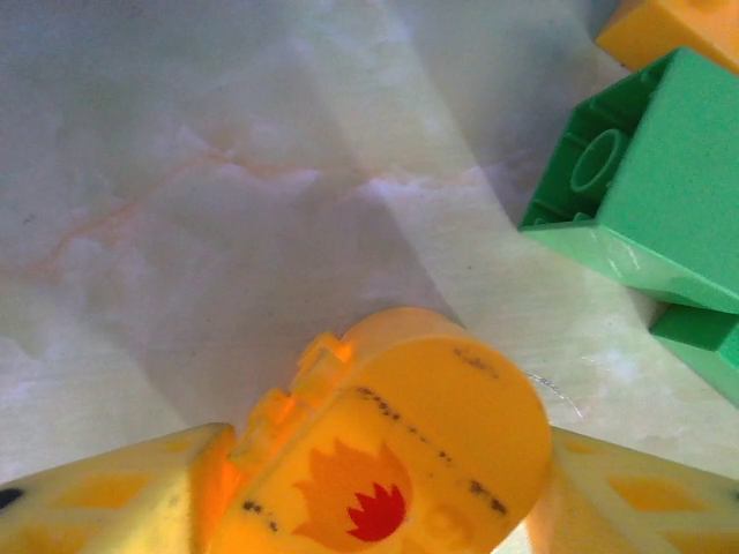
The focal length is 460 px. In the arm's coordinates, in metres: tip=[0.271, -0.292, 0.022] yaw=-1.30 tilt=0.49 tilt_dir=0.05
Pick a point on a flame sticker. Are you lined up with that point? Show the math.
Flame sticker: at (358, 491)
Going straight down, the gripper lands at: (374, 418)
Gap right in the picture ≈ -0.005 m
Gap up in the picture ≈ -0.001 m
Picture right, in the arm's axes = (cos(yaw), sin(yaw)) = (cos(-1.30), sin(-1.30)) = (0.267, -0.964)
Picture up, in the arm's axes = (-sin(yaw), cos(yaw)) = (0.964, 0.267)
Move = gap right * picture right + gap up * picture up = -0.005 * (0.267, -0.964) + (-0.001) * (0.964, 0.267) = (-0.002, 0.005) m
Target = tip + move = (0.271, -0.292) + (-0.002, 0.005) = (0.269, -0.287) m
Distance to move = sqrt((-0.002)^2 + 0.005^2) = 0.005 m
Lined up (within 0.02 m)? 0.005 < 0.02, so yes
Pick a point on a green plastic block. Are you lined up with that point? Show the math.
Green plastic block: at (699, 335)
Going straight down, the gripper lands at: (374, 418)
Gap right in the picture ≈ 0.067 m
Gap up in the picture ≈ 0.019 m
Picture right, in the arm's axes = (cos(yaw), sin(yaw)) = (cos(-1.30), sin(-1.30)) = (0.267, -0.964)
Picture up, in the arm's axes = (-sin(yaw), cos(yaw)) = (0.964, 0.267)
Move = gap right * picture right + gap up * picture up = 0.067 * (0.267, -0.964) + 0.019 * (0.964, 0.267) = (0.036, -0.060) m
Target = tip + move = (0.271, -0.292) + (0.036, -0.060) = (0.307, -0.352) m
Distance to move = sqrt(0.036^2 + (-0.060)^2) = 0.070 m
Lined up (within 0.02 m)? 0.070 >= 0.02, so no
